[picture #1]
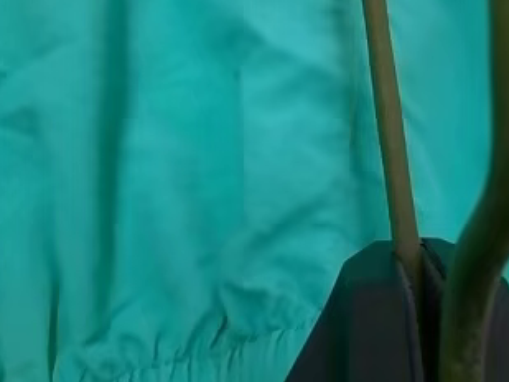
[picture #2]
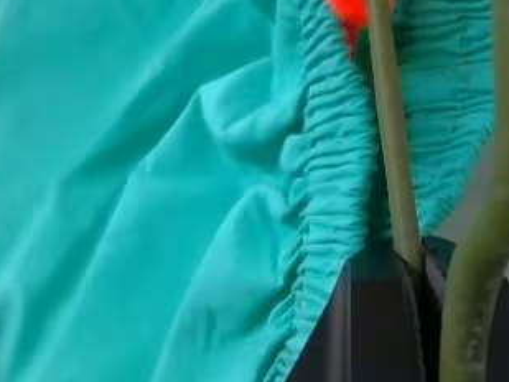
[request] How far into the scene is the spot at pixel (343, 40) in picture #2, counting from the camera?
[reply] 10 centimetres
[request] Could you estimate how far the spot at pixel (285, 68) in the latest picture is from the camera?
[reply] 12 centimetres
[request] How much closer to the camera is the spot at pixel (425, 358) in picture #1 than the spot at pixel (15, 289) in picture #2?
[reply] 9 centimetres
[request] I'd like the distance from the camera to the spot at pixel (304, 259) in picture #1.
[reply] 13 centimetres
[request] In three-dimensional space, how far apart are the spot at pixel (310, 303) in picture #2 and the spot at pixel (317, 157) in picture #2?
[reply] 2 centimetres
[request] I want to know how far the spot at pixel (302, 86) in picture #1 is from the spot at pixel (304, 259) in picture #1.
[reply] 4 centimetres
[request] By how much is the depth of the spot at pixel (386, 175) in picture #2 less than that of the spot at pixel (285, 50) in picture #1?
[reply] 6 centimetres
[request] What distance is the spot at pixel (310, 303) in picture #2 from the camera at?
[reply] 10 centimetres
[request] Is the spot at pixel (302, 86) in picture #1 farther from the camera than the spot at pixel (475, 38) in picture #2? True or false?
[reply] true
